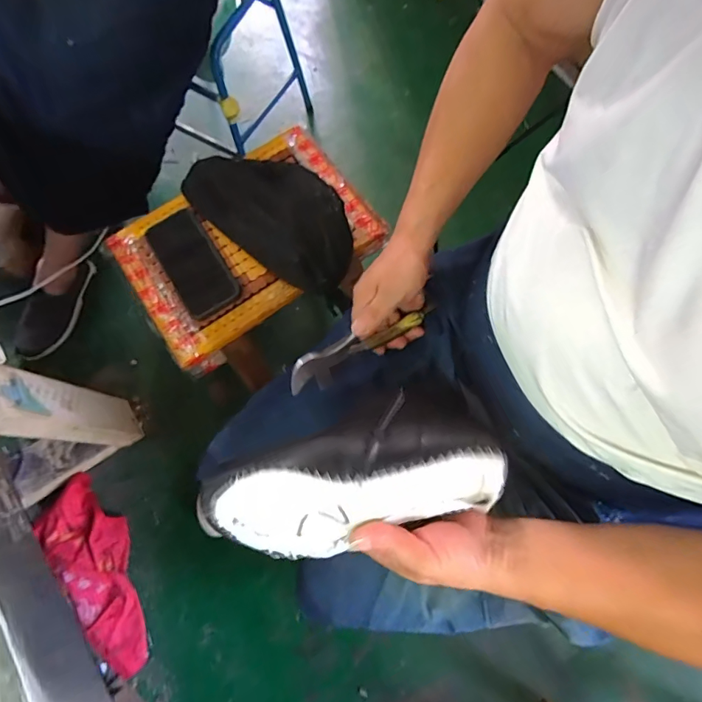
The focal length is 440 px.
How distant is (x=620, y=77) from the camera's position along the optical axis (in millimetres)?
252

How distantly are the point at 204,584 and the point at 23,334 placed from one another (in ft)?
2.354

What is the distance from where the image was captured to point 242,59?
141.6 centimetres

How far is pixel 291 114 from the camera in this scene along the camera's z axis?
133.8 centimetres

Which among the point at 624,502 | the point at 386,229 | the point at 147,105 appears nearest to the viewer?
the point at 624,502

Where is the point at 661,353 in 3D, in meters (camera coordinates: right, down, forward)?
(0.183, 0.002, 0.261)

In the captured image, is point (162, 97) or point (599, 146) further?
point (162, 97)

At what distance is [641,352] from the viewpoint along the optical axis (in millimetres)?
273

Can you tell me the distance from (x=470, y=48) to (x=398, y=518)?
0.416m

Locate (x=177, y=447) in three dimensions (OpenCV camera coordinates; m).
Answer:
(-0.417, 0.233, 1.062)

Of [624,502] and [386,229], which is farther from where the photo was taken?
[386,229]

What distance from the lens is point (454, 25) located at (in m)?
1.315

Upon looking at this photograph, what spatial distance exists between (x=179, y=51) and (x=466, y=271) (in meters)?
0.694

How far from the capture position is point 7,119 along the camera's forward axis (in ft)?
2.477

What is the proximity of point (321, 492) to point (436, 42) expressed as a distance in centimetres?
143.7

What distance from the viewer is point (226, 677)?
91.1cm

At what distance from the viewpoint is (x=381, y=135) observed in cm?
129.4

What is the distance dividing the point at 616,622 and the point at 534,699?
0.775 meters

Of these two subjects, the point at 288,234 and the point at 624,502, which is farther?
the point at 288,234

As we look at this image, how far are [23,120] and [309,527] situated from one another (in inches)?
34.18

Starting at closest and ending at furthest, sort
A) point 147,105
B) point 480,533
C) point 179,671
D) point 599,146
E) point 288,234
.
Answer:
point 599,146
point 480,533
point 288,234
point 147,105
point 179,671

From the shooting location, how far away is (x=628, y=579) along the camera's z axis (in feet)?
1.059

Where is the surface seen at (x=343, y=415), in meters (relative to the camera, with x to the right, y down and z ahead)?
(-0.008, 0.070, 0.479)
